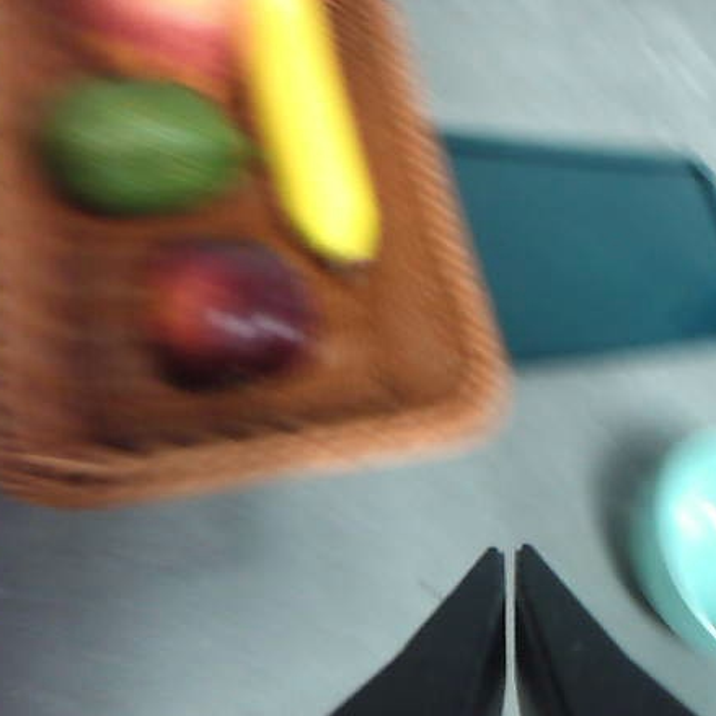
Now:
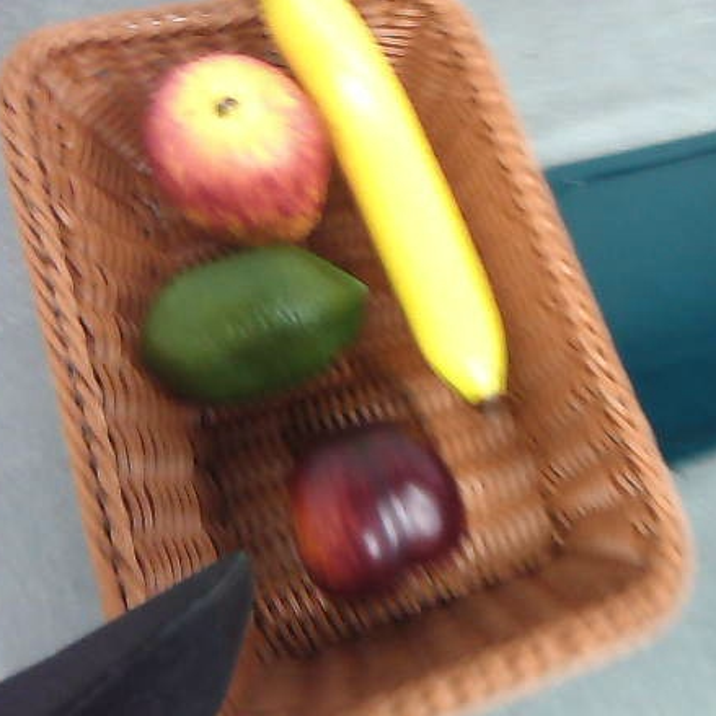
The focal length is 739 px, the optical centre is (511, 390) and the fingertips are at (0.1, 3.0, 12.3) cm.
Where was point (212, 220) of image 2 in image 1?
[119, 48]
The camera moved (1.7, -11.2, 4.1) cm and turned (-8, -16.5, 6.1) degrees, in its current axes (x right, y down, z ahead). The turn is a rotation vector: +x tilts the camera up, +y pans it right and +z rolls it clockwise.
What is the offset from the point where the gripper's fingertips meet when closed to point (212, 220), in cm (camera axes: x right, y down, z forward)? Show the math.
Same point in image 1: (119, 48)
Lens distortion: small
Corrected for the turn = (119, 48) rotated by (8, 16.5, -6.1) degrees = (308, -8)
Parallax in y = -8 - 220 = -228 px
Pixels from centre = -8 - 390 = -398 px
Depth = (focal length × move down - pixels from centre × move ahead) / parallax = (739 × (-11.2) - (-398) × 4.1) / (-228) = (-8276.8 - (-1631.8)) / (-228) = -6645 / (-228) = 29.1 cm
Right of the camera = (x - centre x) × depth / focal length = (212 - 511) × 29.1 / 739 = -11.8 cm
Down from the camera = (y - centre y) × depth / focal length = (220 - 390) × 29.1 / 739 = -6.7 cm
Offset = (right, down, depth) - fingertips = (-11.8, -6.7, 29.1) - (0.1, 3.0, 12.3) = (-11.9, -9.7, 16.8) cm
Is that point where the fingertips would close? no
